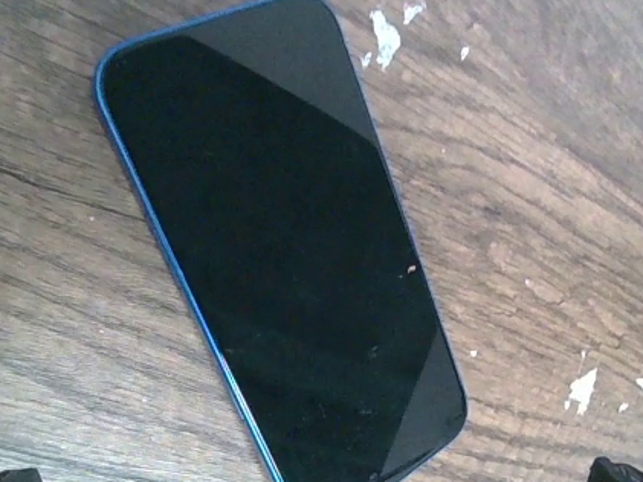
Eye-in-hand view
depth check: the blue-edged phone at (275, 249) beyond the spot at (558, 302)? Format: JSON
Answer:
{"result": false}
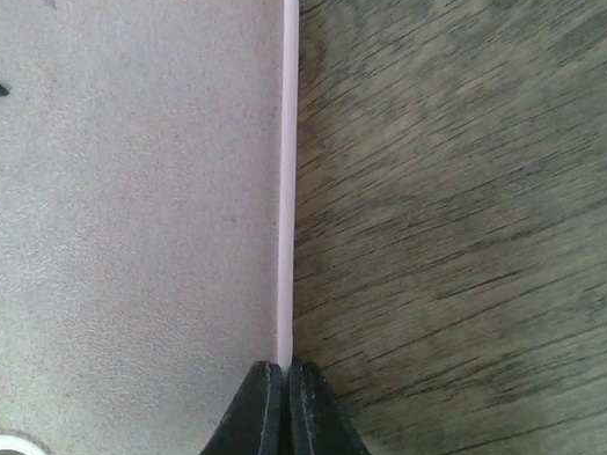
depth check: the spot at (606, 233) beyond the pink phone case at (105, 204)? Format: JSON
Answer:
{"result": false}
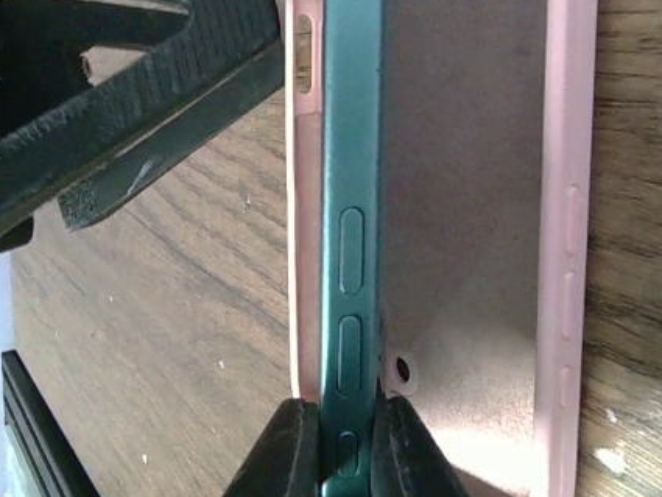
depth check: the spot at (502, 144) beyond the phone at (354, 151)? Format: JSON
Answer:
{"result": true}
